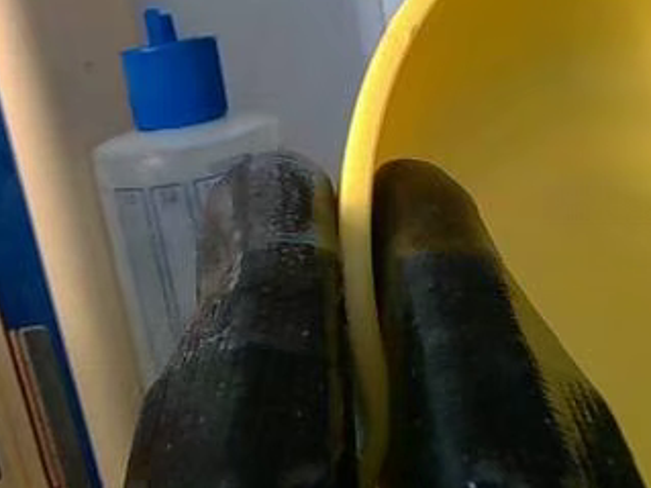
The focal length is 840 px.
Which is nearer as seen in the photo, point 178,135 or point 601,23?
point 601,23

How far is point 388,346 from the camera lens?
3.01 inches

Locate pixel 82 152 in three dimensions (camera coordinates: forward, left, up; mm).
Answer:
(261, 79, 29)

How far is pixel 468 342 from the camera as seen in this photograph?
0.222ft

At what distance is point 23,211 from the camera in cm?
25.7

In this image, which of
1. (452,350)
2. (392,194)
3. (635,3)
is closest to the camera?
(452,350)

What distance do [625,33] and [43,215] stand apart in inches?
7.26

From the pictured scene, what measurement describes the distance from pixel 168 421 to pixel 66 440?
239 mm

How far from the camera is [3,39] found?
240 millimetres

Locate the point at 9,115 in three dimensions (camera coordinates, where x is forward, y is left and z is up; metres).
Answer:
(0.247, 0.098, 0.039)

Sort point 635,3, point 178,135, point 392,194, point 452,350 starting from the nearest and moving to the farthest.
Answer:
point 452,350 < point 392,194 < point 635,3 < point 178,135

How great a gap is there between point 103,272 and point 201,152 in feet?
0.17

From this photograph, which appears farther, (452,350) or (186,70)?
(186,70)

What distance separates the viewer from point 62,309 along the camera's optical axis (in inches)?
10.52

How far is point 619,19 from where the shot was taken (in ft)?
0.46

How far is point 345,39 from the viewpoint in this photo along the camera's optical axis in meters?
0.42

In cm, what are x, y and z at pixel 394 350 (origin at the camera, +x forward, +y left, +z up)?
(7.4, -0.6, -0.9)

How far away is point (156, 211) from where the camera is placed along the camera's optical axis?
9.81 inches

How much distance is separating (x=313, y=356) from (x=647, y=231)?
0.10m

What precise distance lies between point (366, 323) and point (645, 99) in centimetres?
9.0

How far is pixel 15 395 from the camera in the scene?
0.908 ft

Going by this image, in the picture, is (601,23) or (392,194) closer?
(392,194)

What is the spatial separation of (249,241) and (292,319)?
0.48 inches
